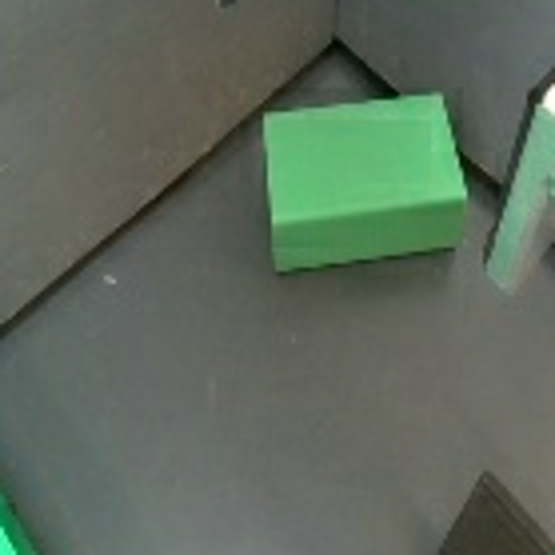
Prompt: Compare the depth of pixel (329, 545) and pixel (77, 117). Which is farther?
Response: pixel (77, 117)

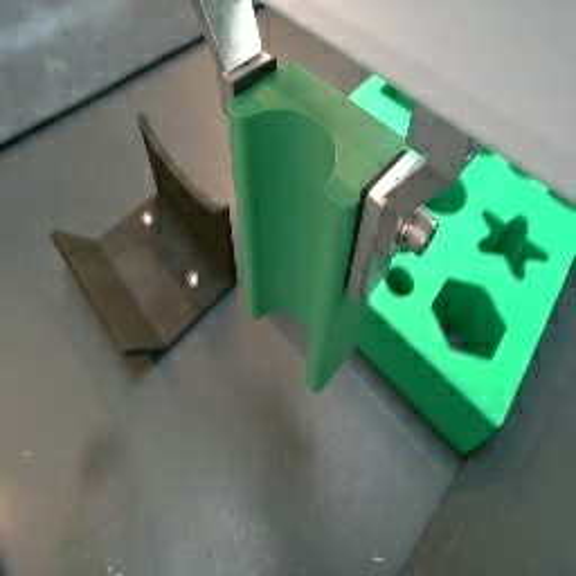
Prompt: Compare the depth of pixel (52, 316) and pixel (338, 313). Which is farther?
Response: pixel (52, 316)

